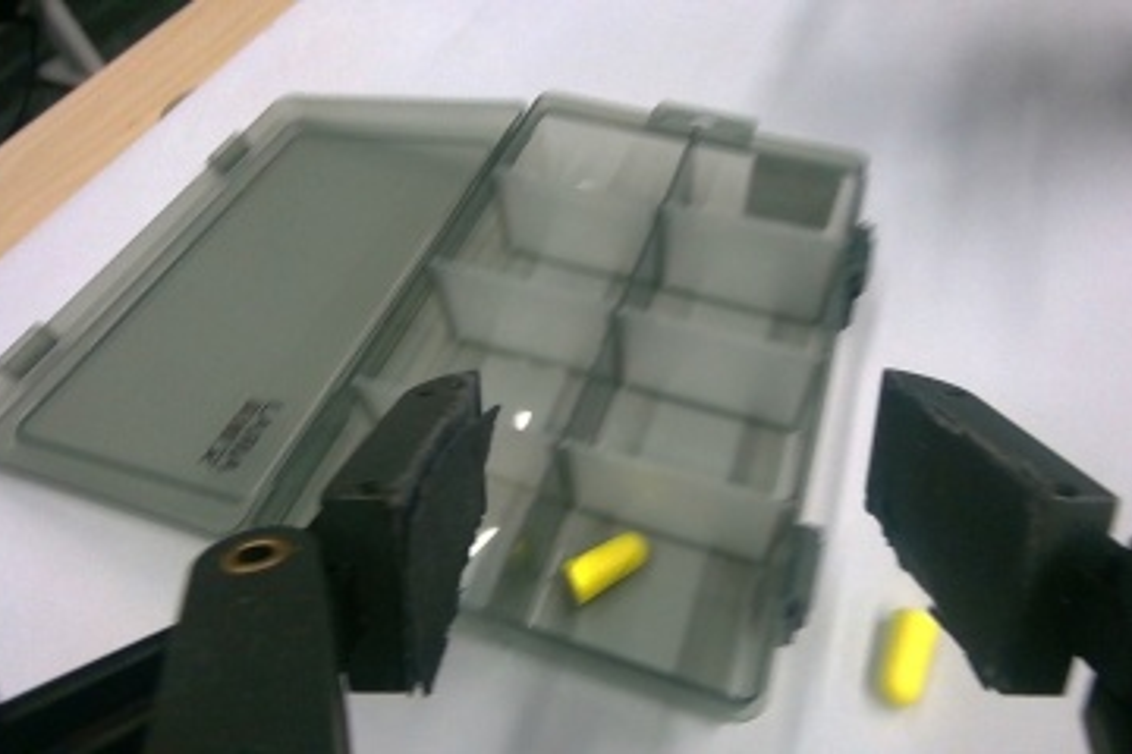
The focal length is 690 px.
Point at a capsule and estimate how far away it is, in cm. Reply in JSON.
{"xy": [913, 626], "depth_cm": 18.6}
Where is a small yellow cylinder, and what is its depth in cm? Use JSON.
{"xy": [599, 570], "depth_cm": 19.3}
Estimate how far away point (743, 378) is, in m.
0.218
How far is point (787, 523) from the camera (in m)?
0.173
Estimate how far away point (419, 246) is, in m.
0.278
